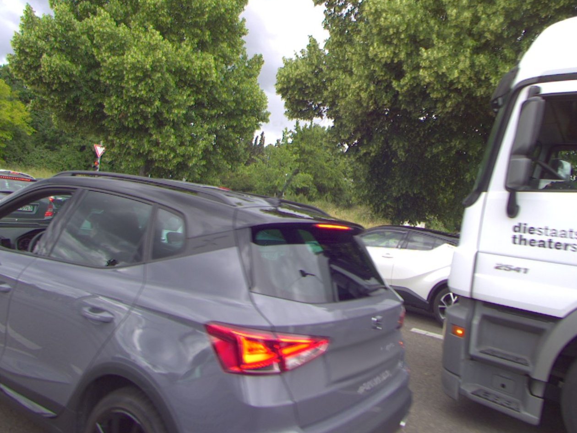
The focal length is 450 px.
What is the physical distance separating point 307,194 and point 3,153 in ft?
144

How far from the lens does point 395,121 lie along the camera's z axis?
1043 cm

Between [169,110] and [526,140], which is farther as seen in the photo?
[169,110]

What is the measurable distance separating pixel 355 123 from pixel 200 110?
9.91m

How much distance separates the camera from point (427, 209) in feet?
44.9

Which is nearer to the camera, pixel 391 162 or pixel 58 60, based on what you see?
pixel 391 162

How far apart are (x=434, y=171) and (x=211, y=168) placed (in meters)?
10.1

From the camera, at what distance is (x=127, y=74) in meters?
15.7

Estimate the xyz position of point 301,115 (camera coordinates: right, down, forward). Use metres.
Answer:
(0.33, -2.44, 11.35)

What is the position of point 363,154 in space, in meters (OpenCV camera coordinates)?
(1.87, -1.48, 11.06)

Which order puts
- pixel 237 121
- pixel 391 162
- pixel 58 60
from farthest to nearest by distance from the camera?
pixel 237 121, pixel 58 60, pixel 391 162

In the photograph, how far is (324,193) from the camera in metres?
44.5

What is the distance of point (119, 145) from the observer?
58.0 feet

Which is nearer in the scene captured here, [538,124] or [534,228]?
[538,124]

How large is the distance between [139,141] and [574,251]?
1658 centimetres

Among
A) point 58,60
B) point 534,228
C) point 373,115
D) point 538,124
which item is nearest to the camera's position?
point 538,124

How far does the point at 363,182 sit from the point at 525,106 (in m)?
9.34

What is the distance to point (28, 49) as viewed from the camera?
1554 centimetres

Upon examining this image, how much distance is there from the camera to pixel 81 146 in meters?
68.9

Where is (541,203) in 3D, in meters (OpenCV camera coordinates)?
(1.89, -0.10, 3.26)

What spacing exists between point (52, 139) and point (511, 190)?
242 feet

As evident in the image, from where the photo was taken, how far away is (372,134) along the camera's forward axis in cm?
1181

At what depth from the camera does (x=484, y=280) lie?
3.46m
